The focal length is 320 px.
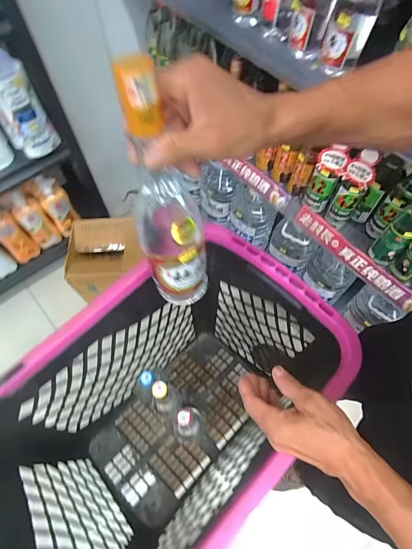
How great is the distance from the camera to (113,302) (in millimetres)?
534

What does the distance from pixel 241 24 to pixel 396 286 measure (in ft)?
2.290

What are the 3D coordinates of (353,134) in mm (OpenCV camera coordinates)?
(141, -133, 315)

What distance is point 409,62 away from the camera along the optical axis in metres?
0.300

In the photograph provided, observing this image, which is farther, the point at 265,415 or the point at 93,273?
the point at 93,273

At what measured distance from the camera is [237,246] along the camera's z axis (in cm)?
58.6

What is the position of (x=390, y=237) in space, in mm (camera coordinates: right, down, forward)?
(425, -83, 748)

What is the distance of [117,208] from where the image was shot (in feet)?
4.907

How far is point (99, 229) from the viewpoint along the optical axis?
3.892ft

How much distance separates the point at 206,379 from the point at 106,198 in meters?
0.943

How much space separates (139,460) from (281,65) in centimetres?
97.8

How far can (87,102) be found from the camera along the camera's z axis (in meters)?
1.398

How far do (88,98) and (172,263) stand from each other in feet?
4.397

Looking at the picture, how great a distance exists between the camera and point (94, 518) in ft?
1.979

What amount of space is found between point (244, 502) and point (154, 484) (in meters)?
0.467

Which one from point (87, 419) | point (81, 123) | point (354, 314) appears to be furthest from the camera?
point (81, 123)

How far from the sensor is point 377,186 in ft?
2.555

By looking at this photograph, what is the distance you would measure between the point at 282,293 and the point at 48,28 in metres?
1.291

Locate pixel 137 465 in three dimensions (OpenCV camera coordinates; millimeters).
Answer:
(-175, 488, 798)

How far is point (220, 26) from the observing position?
2.449ft

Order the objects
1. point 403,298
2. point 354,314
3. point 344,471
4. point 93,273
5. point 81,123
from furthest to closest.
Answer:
point 81,123, point 93,273, point 354,314, point 403,298, point 344,471

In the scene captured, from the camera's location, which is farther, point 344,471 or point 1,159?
point 1,159

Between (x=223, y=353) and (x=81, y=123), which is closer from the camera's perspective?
(x=223, y=353)
